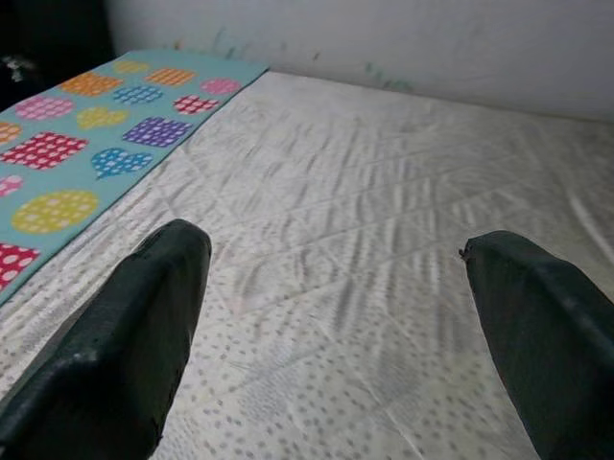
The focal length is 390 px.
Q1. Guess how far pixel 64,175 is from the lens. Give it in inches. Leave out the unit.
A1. 31.0

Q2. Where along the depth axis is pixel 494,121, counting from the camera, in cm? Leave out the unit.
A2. 119.1

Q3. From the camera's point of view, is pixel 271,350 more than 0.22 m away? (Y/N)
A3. Y.

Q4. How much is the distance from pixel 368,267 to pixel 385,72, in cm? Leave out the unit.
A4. 91.1

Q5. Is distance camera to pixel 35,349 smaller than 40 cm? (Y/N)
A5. N.

